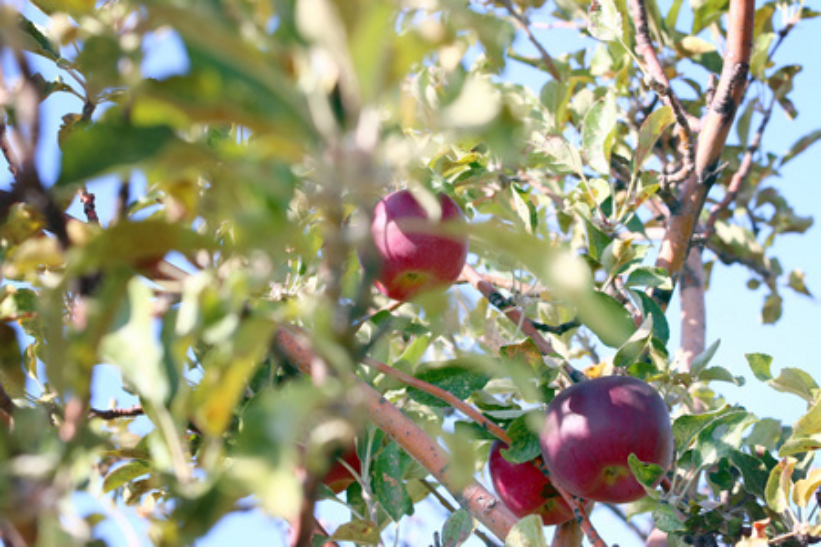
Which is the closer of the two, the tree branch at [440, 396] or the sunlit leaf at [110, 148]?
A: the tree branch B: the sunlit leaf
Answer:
B
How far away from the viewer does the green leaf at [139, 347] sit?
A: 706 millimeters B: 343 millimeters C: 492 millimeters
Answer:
C
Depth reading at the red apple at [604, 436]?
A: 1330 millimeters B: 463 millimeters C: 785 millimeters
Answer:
C
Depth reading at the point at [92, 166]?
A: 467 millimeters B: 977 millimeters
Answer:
A
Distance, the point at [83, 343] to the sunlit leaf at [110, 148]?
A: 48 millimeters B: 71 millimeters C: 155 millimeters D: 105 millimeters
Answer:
B
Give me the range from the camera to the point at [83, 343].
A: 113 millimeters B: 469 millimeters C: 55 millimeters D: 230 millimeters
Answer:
B
